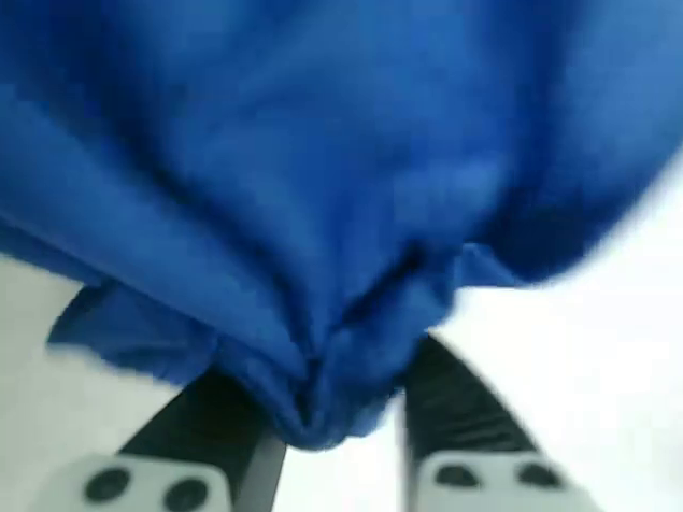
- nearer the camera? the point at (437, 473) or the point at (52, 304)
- The point at (437, 473).
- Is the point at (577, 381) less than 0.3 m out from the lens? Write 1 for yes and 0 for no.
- 1
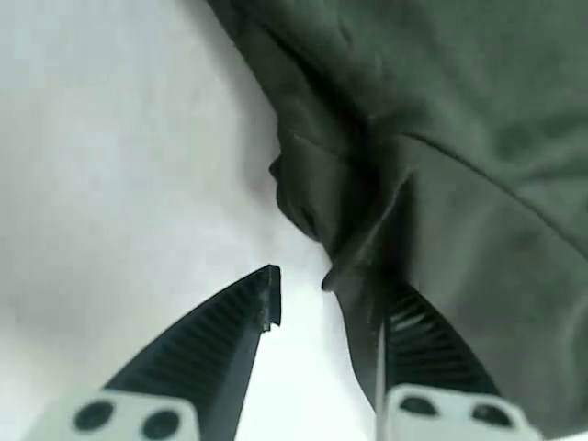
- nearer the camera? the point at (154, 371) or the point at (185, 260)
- The point at (154, 371).
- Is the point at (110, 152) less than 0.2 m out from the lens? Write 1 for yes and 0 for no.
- 1
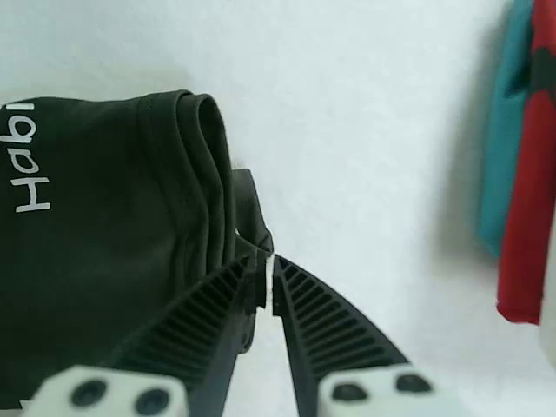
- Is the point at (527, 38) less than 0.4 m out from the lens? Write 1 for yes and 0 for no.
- 1
